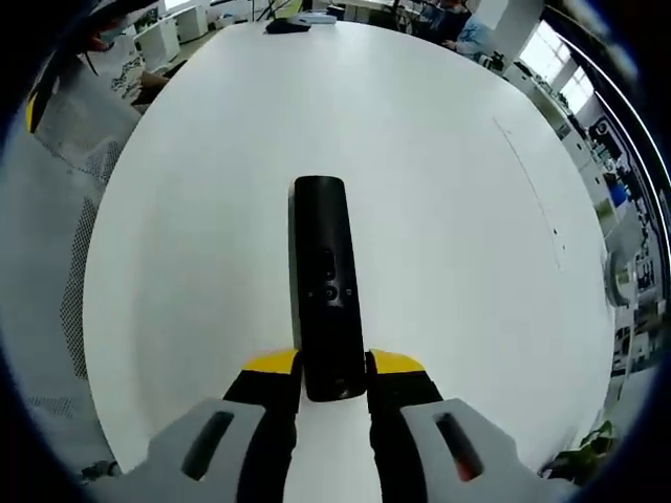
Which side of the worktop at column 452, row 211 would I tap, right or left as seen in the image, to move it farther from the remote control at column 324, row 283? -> left
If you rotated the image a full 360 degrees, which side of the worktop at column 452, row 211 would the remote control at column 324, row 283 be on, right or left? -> left
